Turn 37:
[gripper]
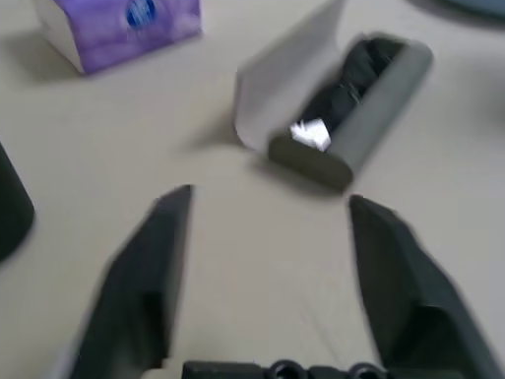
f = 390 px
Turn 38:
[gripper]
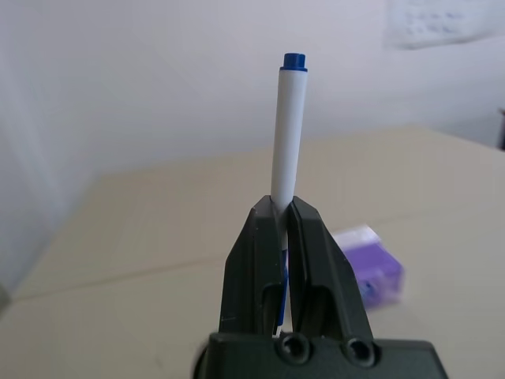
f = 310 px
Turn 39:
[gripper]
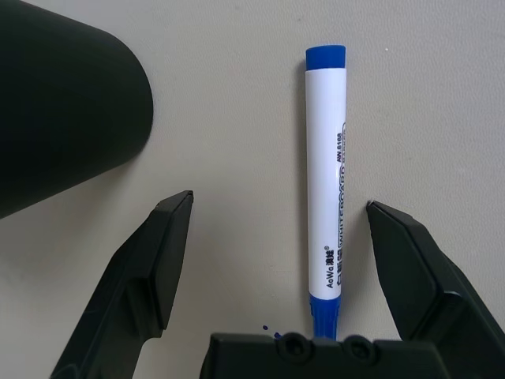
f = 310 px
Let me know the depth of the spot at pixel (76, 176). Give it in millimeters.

107 mm, roughly.

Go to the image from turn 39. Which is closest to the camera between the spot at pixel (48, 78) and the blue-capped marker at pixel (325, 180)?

The spot at pixel (48, 78), by the look of it.

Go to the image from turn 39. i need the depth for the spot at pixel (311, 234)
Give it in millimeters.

Maybe 126 mm.

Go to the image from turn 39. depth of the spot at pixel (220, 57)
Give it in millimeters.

About 123 mm from the camera.

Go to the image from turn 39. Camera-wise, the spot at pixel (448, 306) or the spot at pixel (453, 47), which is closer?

the spot at pixel (448, 306)

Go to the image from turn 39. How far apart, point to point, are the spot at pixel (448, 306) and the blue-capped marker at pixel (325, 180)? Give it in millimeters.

They're about 55 mm apart.

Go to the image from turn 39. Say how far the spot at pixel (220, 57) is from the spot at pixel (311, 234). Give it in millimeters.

~79 mm

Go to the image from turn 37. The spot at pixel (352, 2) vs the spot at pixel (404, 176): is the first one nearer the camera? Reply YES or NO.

NO.

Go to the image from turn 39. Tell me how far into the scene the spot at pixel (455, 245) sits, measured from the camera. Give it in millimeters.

Close to 123 mm.

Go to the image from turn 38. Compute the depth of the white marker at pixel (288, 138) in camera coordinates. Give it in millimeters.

About 110 mm from the camera.

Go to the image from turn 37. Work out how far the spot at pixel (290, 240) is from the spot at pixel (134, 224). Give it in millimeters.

Roughly 88 mm in a straight line.

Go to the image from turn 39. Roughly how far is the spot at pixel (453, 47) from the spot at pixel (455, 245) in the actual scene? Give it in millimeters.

They're about 74 mm apart.

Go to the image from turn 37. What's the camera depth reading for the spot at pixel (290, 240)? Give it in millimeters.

214 mm, roughly.

